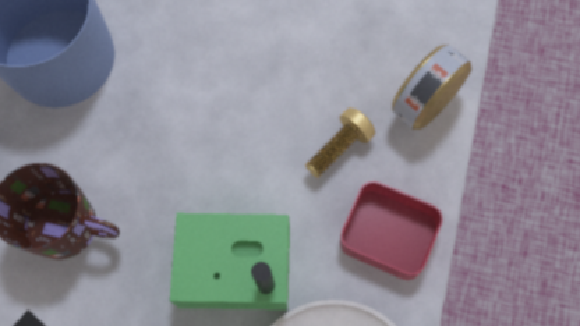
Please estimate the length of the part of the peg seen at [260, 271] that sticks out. 7 cm
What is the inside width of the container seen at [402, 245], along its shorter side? 7 cm
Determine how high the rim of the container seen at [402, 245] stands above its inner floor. 3 cm
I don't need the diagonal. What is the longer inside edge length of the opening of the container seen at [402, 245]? 8 cm
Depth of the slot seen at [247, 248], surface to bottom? 1 cm
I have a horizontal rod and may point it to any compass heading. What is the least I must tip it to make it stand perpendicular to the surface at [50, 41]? 90 degrees
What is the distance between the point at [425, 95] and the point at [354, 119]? 8 cm
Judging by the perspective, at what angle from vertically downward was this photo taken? 18 degrees
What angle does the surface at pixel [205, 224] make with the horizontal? 0 degrees
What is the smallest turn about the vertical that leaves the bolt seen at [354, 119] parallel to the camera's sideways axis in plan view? 46 degrees
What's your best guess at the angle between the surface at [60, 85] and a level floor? 88 degrees
